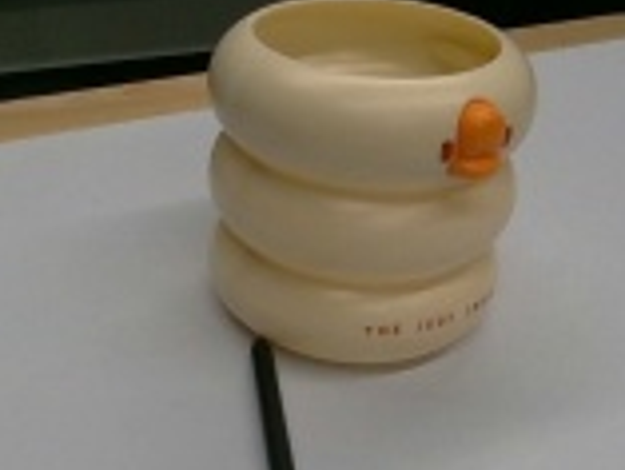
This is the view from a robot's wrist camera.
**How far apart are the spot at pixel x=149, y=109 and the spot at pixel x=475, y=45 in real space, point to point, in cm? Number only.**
25.7

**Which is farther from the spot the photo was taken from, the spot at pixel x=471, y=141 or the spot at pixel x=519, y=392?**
spot at pixel x=519, y=392

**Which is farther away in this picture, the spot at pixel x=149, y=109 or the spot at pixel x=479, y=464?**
spot at pixel x=149, y=109

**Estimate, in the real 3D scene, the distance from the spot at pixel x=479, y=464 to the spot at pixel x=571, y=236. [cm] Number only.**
15.1

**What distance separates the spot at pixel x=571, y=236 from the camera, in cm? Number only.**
37.6

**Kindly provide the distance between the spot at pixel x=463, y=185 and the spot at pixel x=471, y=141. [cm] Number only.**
1.8

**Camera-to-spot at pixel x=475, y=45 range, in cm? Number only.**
29.7

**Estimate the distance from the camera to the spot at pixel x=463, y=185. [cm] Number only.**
25.8

